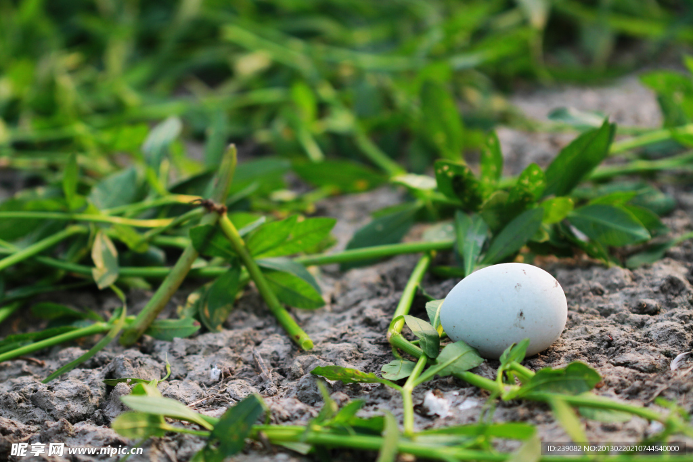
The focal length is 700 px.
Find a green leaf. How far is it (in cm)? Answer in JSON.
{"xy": [164, 408], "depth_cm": 24.7}
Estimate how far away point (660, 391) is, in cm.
25.9
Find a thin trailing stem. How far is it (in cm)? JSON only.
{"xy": [183, 257], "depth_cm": 32.2}
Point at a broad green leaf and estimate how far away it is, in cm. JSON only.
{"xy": [340, 175], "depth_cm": 44.5}
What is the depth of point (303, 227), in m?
0.330
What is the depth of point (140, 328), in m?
0.319
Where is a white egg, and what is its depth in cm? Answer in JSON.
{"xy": [505, 309], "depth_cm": 27.2}
